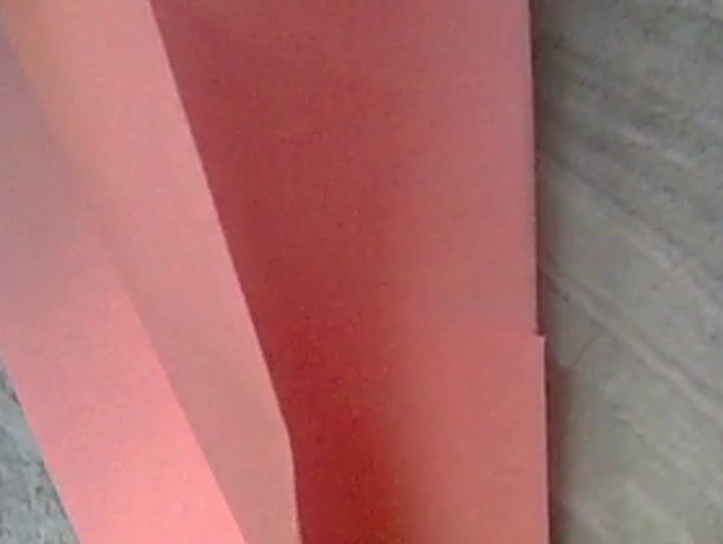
the point at (646,444) depth value - 8 cm
further back: the point at (392,19) or the point at (79,239) - the point at (79,239)
the point at (296,397) depth (from camera) - 9 cm
the point at (348,534) to the point at (392,19) dist - 4 cm
the point at (555,519) range from camera - 8 cm
